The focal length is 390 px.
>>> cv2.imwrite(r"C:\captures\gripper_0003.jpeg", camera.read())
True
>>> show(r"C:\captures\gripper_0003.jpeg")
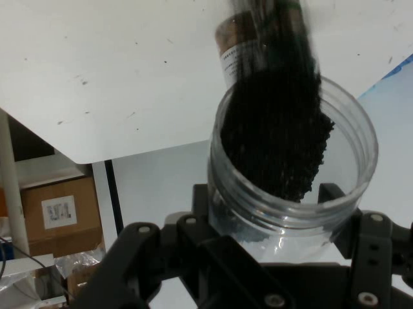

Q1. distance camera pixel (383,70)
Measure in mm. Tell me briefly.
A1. From the lens, pixel (383,70) is about 672 mm away.

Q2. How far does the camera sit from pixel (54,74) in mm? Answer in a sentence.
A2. In this image, the depth of pixel (54,74) is roughly 424 mm.

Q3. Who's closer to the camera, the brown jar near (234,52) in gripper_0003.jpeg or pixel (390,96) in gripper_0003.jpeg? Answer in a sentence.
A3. When the brown jar near (234,52) in gripper_0003.jpeg and pixel (390,96) in gripper_0003.jpeg are compared by distance to the camera, the closer is the brown jar near (234,52) in gripper_0003.jpeg.

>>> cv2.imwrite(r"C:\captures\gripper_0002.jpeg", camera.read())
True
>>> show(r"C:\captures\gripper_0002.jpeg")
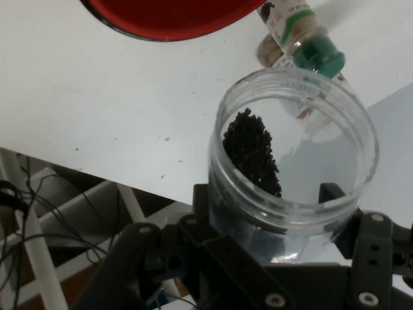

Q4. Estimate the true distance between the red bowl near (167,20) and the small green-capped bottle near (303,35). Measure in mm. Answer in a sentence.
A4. Between the red bowl near (167,20) and the small green-capped bottle near (303,35), the distance is 113 mm.

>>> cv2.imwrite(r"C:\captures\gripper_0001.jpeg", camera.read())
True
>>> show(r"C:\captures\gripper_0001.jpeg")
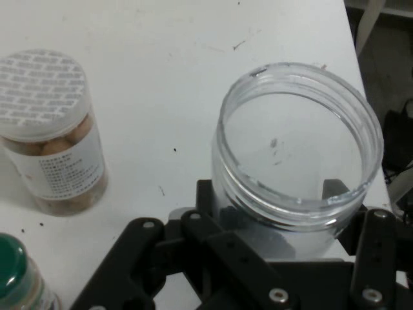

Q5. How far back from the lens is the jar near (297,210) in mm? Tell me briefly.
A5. The camera depth at the jar near (297,210) is 143 mm.

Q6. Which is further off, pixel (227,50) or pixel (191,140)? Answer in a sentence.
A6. Between pixel (227,50) and pixel (191,140), the object deeper in the scene is pixel (227,50).

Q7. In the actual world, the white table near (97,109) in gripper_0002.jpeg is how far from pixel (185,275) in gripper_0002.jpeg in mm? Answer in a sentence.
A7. As the crow flies, the white table near (97,109) in gripper_0002.jpeg to pixel (185,275) in gripper_0002.jpeg is 288 mm.

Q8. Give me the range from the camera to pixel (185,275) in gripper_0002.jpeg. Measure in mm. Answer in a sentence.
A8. Looking through the camera, pixel (185,275) in gripper_0002.jpeg is about 137 mm away.

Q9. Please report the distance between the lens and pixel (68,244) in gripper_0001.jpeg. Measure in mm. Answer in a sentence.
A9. Looking through the camera, pixel (68,244) in gripper_0001.jpeg is about 310 mm away.

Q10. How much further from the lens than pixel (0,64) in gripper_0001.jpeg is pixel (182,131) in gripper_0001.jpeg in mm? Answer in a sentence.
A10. Pixel (182,131) in gripper_0001.jpeg sits deeper in the scene than pixel (0,64) in gripper_0001.jpeg, by 130 mm.

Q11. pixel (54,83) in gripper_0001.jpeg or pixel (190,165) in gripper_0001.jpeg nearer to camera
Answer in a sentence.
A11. Between pixel (54,83) in gripper_0001.jpeg and pixel (190,165) in gripper_0001.jpeg, the one closer to the camera is pixel (54,83) in gripper_0001.jpeg.

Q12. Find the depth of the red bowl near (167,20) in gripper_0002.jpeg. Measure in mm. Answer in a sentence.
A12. The picture puts the red bowl near (167,20) in gripper_0002.jpeg at a depth of 249 mm.

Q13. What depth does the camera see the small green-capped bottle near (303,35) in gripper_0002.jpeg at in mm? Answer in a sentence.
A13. In camera coordinates, the small green-capped bottle near (303,35) in gripper_0002.jpeg has a depth of 303 mm.

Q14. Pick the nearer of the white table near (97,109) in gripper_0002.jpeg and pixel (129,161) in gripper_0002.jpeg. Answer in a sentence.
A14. The nearer to the camera, of the white table near (97,109) in gripper_0002.jpeg and pixel (129,161) in gripper_0002.jpeg, is the white table near (97,109) in gripper_0002.jpeg.

